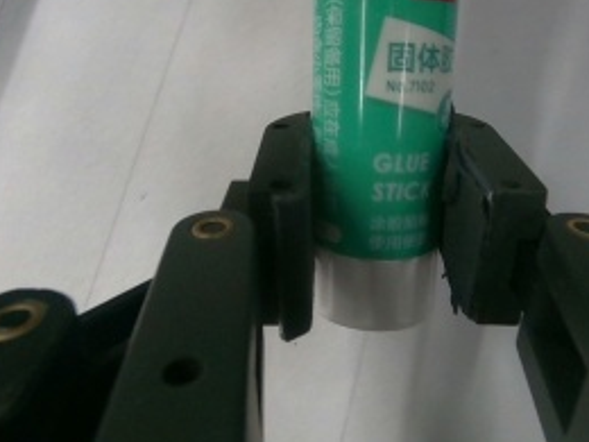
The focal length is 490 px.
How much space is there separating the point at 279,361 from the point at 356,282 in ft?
0.182

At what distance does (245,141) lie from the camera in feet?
0.509

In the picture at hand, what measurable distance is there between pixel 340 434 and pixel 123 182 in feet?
0.351

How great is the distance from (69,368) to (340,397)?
8.1 cm

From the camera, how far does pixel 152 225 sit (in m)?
0.162

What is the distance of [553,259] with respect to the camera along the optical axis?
0.064 meters

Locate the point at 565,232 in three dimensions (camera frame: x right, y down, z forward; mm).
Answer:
(39, 2, 67)

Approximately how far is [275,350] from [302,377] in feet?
0.035

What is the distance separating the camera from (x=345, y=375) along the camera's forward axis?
126 millimetres

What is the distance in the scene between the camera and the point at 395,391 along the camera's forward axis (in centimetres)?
12.0

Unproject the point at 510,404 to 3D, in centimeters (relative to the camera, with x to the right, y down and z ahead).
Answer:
(4.9, 4.2, 10.9)

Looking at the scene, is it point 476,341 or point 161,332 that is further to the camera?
point 476,341

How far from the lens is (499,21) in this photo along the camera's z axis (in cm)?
13.0

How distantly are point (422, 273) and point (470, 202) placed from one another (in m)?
0.018

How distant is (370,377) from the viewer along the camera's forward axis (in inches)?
4.85

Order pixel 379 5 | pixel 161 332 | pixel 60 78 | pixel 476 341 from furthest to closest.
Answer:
pixel 60 78, pixel 476 341, pixel 379 5, pixel 161 332

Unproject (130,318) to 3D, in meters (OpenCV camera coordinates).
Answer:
(-0.023, 0.014, 0.073)

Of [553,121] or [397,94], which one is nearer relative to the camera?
[397,94]

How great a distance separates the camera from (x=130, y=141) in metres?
0.175

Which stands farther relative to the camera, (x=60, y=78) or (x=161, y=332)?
(x=60, y=78)

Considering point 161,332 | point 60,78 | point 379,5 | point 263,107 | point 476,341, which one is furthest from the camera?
point 60,78

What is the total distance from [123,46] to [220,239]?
147 millimetres

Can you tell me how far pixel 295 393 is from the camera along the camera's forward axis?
0.130 m
